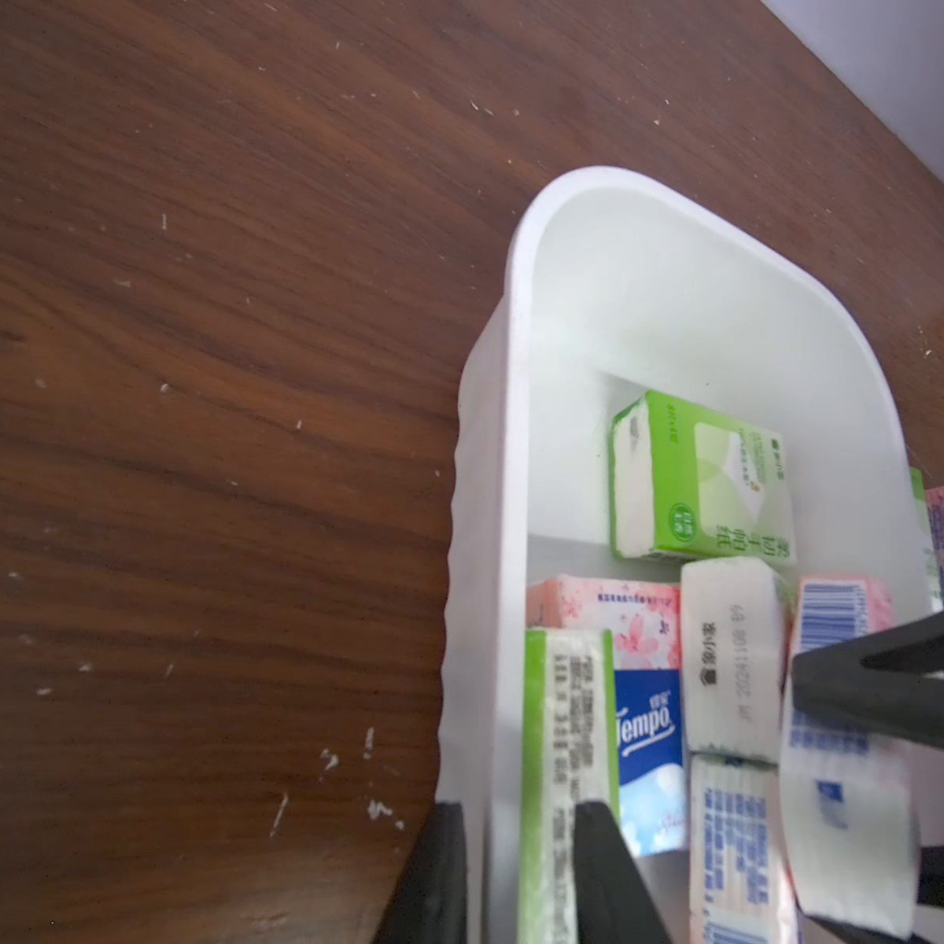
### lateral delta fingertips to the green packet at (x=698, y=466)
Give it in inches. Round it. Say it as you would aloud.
right by two inches

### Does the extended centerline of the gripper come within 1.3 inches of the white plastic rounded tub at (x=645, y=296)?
nope

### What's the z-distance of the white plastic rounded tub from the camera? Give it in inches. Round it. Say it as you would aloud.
seven inches

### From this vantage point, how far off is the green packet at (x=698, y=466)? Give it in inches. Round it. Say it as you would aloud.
seven inches

